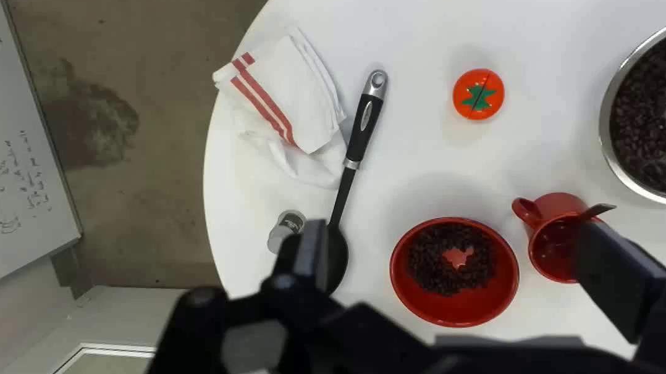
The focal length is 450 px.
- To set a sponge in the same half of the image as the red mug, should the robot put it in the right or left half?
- right
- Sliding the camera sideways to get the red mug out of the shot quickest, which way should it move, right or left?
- left
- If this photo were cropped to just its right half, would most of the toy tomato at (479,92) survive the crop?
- yes
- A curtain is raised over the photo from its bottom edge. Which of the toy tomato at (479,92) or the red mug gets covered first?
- the red mug
